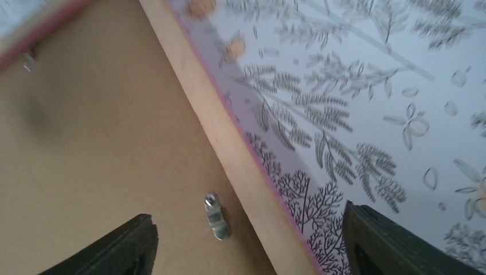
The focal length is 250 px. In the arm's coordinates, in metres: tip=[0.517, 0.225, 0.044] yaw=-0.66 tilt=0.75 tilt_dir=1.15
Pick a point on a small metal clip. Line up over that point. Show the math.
Small metal clip: pixel (218, 223)
Going straight down, the gripper lands at: (255, 225)
Error right in the image ≈ -0.021 m
Error up in the image ≈ 0.000 m
Image right, in the arm's axes = (cos(yaw), sin(yaw)) = (cos(-0.66), sin(-0.66)) = (0.790, -0.613)
Image up, in the arm's axes = (-sin(yaw), cos(yaw)) = (0.613, 0.790)
Move = error right × image right + error up × image up = -0.021 × (0.790, -0.613) + 0.000 × (0.613, 0.790) = (-0.017, 0.013) m
Goal = tip + move = (0.517, 0.225) + (-0.017, 0.013) = (0.500, 0.238) m
Distance to move = √((-0.017)² + 0.013²) = 0.021 m
Already lined up (within 0.02 m)? 0.021 ≥ 0.02, so no
